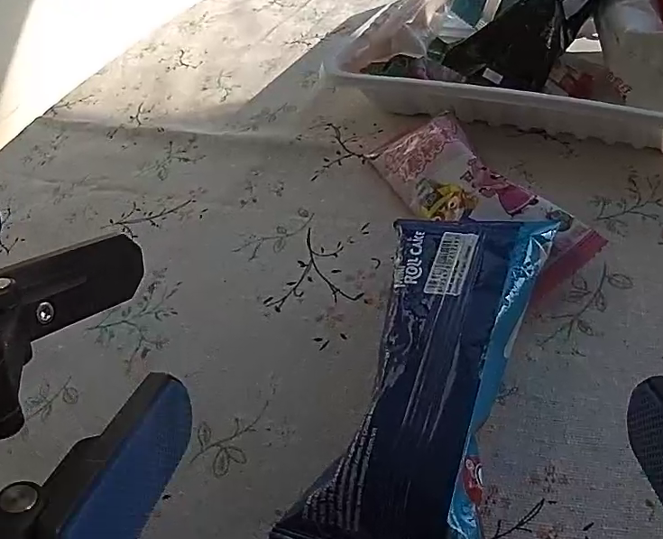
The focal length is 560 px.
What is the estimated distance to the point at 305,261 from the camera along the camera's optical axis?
0.226m

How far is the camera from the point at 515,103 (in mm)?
228

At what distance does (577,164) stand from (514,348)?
0.105m

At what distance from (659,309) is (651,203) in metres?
0.058

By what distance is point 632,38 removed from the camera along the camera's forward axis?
217 mm

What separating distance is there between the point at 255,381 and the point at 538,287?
103 millimetres

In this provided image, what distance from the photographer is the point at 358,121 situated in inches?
11.48

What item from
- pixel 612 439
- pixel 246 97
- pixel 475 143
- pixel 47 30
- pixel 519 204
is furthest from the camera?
pixel 47 30

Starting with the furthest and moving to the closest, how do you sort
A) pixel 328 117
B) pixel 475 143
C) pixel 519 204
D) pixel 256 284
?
pixel 328 117 > pixel 475 143 > pixel 256 284 > pixel 519 204

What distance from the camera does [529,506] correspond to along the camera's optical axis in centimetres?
13.9

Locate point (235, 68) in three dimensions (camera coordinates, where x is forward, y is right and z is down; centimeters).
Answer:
(37.7, -7.1, -14.1)

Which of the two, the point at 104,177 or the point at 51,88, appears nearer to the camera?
the point at 104,177

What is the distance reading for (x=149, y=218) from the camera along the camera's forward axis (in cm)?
27.0

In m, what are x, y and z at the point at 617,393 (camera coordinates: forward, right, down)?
(0.155, 0.087, 0.040)

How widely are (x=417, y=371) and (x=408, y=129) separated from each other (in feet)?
0.549

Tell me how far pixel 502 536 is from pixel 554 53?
222mm

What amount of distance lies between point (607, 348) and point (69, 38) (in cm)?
57.1

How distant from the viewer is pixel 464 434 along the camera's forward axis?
0.127 meters

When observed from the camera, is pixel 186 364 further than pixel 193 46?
No

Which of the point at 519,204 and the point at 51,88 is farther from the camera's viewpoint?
the point at 51,88

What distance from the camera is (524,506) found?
5.48 inches

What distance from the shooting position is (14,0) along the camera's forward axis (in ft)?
1.432

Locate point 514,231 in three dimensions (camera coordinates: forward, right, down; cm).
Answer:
(16.5, 5.6, -1.1)
